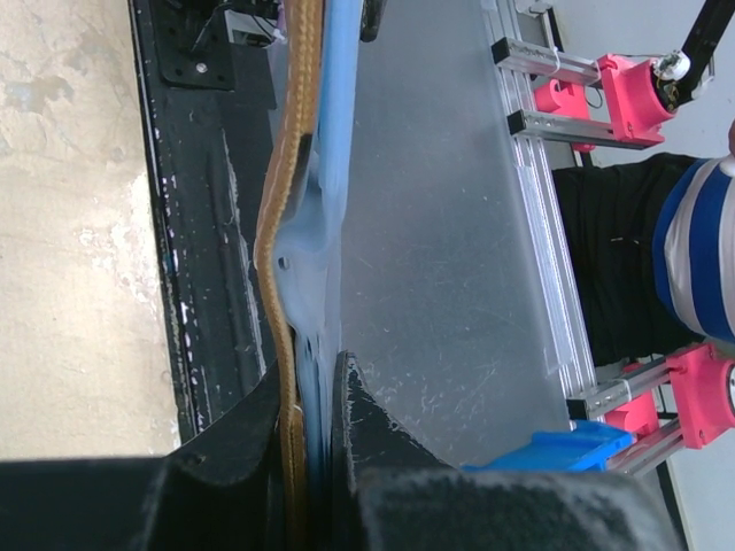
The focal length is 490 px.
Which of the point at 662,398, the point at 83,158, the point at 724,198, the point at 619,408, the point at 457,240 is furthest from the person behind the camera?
the point at 724,198

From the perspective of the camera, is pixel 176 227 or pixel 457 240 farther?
pixel 457 240

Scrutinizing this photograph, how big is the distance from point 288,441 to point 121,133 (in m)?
0.403

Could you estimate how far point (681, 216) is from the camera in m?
0.954

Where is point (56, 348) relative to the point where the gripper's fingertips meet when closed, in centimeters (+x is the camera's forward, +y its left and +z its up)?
(20.3, 21.5, -2.8)

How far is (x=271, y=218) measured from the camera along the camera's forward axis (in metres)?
0.087

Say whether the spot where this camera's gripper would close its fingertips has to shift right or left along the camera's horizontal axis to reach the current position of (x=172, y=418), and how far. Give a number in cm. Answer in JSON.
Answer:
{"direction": "left", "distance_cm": 14.4}

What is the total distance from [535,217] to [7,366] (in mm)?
655

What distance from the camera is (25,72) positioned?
371mm

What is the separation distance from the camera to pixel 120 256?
38.9 cm

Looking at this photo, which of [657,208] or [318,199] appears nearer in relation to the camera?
[318,199]

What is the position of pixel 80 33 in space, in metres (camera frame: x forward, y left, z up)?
(0.402, 0.240, 0.203)

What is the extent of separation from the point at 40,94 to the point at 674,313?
3.565ft

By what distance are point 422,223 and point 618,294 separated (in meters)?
0.612

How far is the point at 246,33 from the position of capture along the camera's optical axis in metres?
0.492

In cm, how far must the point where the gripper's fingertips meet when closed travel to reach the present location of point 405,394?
39.8

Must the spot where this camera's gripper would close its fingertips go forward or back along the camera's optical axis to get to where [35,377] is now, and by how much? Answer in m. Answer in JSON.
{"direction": "forward", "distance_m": 0.191}

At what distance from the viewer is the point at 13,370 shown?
1.090ft

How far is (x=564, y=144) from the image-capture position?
2.698 feet

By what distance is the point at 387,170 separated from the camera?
0.573m

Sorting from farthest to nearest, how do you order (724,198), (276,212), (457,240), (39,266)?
(724,198) → (457,240) → (39,266) → (276,212)

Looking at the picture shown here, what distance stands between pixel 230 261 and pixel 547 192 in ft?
1.721

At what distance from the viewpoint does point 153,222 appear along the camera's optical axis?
0.412 meters

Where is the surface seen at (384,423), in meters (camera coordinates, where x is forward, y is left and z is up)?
(0.089, -0.003, -0.027)

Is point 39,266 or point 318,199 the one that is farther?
point 39,266

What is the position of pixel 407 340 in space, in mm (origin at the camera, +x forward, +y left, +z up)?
(544, -43, -71)

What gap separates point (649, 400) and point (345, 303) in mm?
591
